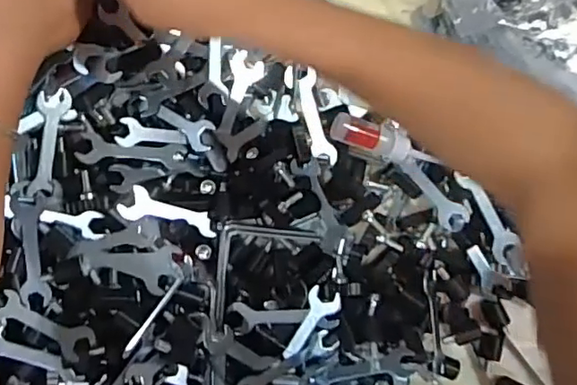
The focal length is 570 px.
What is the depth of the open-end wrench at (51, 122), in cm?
48.3
